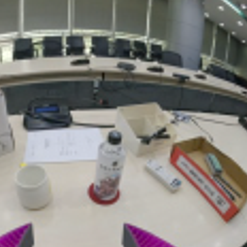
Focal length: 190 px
Q: Now find how far the white cup at (35, 188) is from point (22, 173).
[A] 7.4 centimetres
[B] 3.6 centimetres
[C] 2.5 centimetres
[D] 5.2 centimetres
A: A
Q: Now find how far point (166, 67) is from point (158, 71).
[A] 78.4 centimetres
[B] 143.3 centimetres
[C] 261.9 centimetres
A: A
Q: Now find how far point (64, 205) is from point (13, 39).
[A] 258.7 centimetres
[B] 503.8 centimetres
A: B
Q: Now find how far point (52, 201) is from point (88, 150).
[A] 108.1 centimetres
[B] 66.6 centimetres
[C] 41.0 centimetres
[D] 25.2 centimetres
A: D
Q: Which one's nearer, point (13, 39) or the white cup at (35, 188)?
[A] the white cup at (35, 188)
[B] point (13, 39)
A: A
Q: checking depth order, point (22, 173) or point (158, 71) nearer the camera?
[A] point (158, 71)
[B] point (22, 173)
A: B
